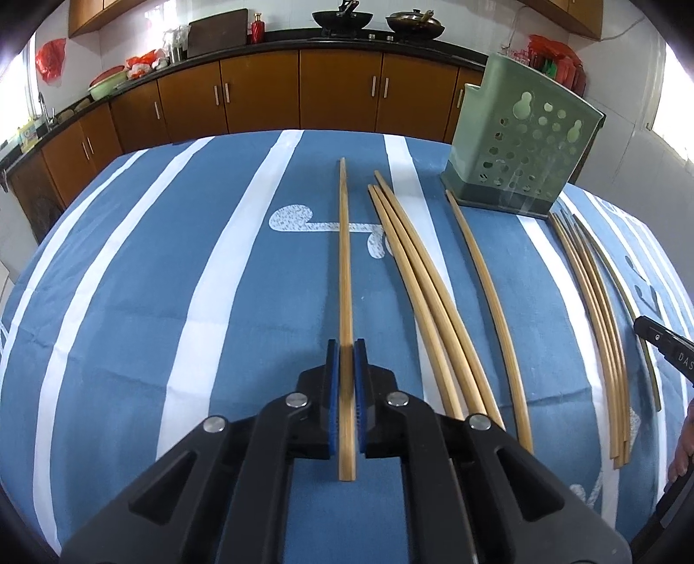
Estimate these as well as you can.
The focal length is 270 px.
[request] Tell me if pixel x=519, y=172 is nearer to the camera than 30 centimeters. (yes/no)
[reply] Yes
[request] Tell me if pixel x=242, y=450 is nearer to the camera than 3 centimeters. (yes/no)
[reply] No
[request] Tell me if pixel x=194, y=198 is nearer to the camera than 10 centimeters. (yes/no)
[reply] No
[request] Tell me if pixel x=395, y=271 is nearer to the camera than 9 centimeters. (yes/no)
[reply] No
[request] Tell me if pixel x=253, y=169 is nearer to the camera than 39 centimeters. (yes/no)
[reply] Yes
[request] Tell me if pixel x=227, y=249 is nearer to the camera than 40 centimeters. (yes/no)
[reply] Yes
